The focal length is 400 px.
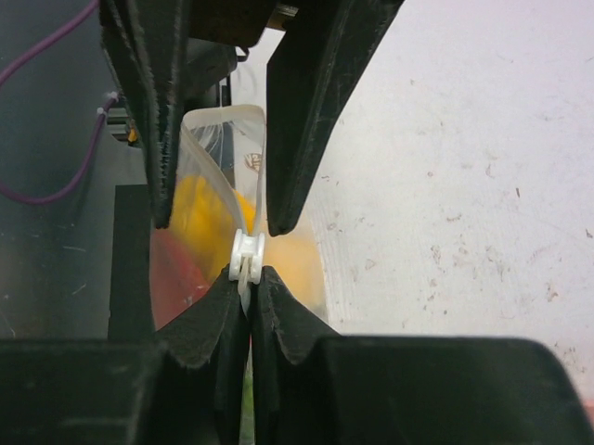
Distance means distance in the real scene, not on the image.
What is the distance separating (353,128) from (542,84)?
282mm

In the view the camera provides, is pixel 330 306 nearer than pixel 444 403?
No

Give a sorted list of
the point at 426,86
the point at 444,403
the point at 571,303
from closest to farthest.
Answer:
the point at 444,403 → the point at 571,303 → the point at 426,86

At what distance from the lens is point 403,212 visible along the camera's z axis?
0.488 meters

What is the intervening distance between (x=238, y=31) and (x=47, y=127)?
0.420 meters

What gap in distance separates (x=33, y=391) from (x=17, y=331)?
453 millimetres

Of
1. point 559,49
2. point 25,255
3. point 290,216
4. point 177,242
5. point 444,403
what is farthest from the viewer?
point 559,49

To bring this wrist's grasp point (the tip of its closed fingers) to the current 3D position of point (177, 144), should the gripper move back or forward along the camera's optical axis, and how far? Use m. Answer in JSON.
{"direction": "back", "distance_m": 0.035}

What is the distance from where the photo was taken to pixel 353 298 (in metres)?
0.445

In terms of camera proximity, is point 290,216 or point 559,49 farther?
point 559,49

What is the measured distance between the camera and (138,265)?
1.363 feet

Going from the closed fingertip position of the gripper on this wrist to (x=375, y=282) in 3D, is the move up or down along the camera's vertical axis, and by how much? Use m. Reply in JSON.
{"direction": "down", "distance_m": 0.048}

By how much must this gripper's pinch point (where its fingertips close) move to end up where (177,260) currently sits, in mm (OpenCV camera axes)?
(-49, 4, 72)

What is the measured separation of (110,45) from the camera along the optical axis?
0.442ft

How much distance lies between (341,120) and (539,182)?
0.257 m

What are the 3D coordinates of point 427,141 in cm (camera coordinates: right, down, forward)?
(16.3, -10.3, 52.7)

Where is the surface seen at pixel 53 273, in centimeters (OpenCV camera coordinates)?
(-26.1, 5.5, 40.6)

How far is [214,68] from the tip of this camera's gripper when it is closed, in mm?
295

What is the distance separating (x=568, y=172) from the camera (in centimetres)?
53.8

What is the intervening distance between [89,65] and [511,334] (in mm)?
600

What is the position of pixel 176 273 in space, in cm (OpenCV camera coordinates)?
(-6.8, 2.8, 22.1)

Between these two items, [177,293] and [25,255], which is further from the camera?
[25,255]

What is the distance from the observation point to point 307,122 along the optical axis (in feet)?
0.412

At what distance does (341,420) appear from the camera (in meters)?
0.033

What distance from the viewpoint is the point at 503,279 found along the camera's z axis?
1.564 feet

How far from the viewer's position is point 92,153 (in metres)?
0.457

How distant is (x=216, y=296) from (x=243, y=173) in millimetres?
372
